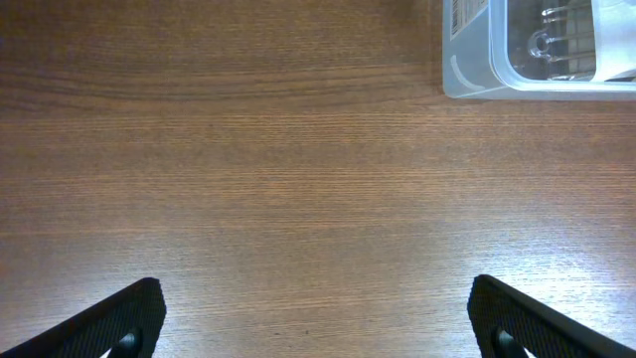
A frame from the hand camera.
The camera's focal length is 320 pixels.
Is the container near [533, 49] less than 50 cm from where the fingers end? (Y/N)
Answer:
Y
